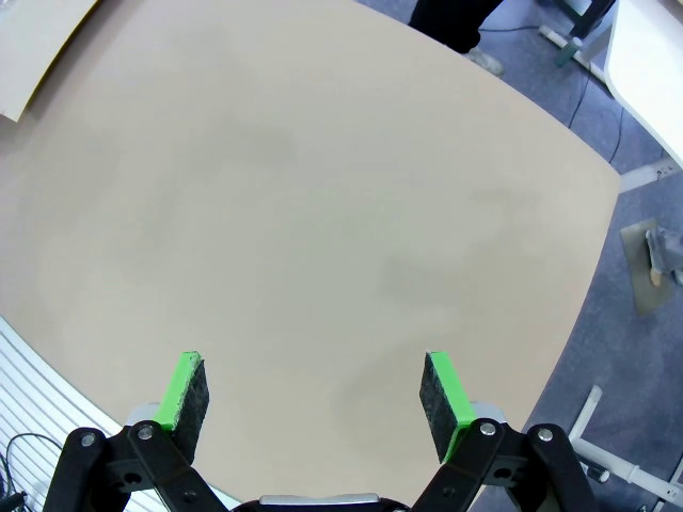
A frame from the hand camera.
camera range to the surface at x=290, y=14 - 16 inches
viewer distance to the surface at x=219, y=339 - 15 inches
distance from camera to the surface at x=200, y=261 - 15 inches
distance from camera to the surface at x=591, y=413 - 51 inches
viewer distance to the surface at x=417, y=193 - 16 inches
